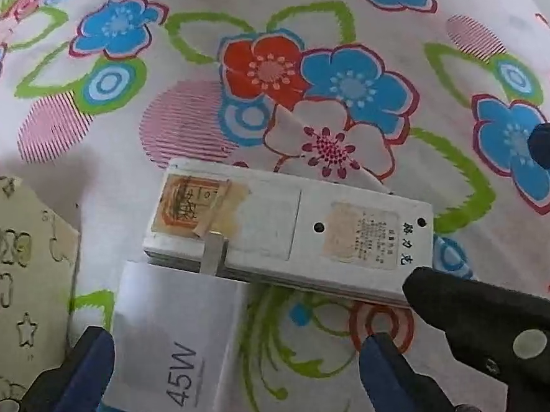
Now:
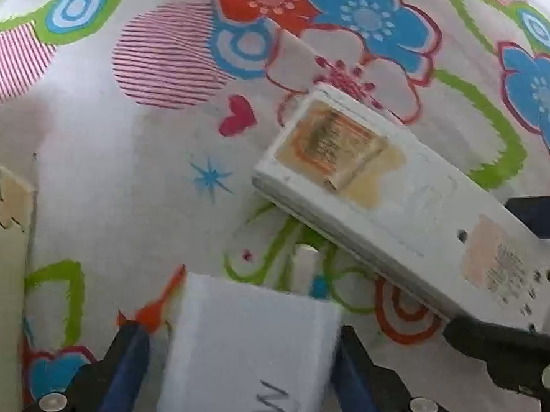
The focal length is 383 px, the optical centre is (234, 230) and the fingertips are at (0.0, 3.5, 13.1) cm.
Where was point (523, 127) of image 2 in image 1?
[493, 171]
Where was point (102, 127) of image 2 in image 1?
[131, 186]
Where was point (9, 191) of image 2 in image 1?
[60, 233]
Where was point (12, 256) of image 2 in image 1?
[61, 283]
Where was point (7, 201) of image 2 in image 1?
[59, 240]
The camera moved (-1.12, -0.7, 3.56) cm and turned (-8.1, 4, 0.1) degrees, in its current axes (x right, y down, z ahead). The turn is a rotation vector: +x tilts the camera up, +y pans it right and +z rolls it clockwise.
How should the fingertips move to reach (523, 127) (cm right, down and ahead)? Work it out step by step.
In image 1: (493, 171)
Lens distortion: too large to triangulate
Estimated depth ≈ 14.5 cm
Right of the camera ≈ 14.4 cm
Down from the camera ≈ -5.2 cm
Offset = (right, down, depth) - fingertips = (14.4, -5.2, 14.5) - (0.0, 3.5, 13.1) = (14.4, -8.7, 1.4) cm
Between the fingers? no
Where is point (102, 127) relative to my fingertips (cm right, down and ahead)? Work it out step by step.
In image 1: (131, 186)
Lens distortion: too large to triangulate
Estimated depth ≈ 14.4 cm
Right of the camera ≈ -5.3 cm
Down from the camera ≈ -4.2 cm
Offset = (right, down, depth) - fingertips = (-5.3, -4.2, 14.4) - (0.0, 3.5, 13.1) = (-5.3, -7.7, 1.3) cm
Between the fingers? no
